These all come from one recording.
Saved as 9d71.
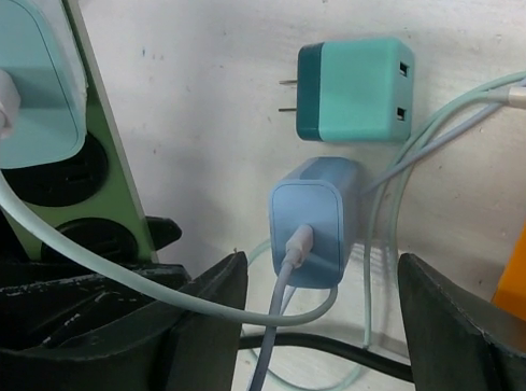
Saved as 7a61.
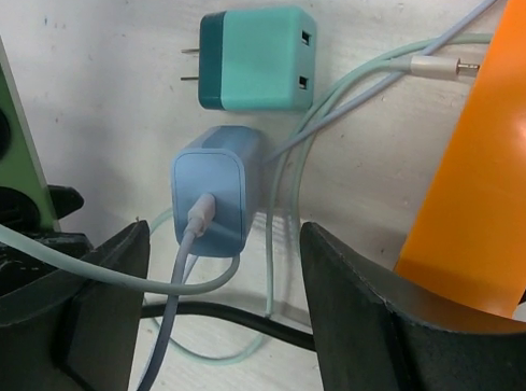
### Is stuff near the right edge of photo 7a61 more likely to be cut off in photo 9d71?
Yes

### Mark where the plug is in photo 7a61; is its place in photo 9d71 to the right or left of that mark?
Right

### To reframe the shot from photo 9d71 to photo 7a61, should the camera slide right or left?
Right

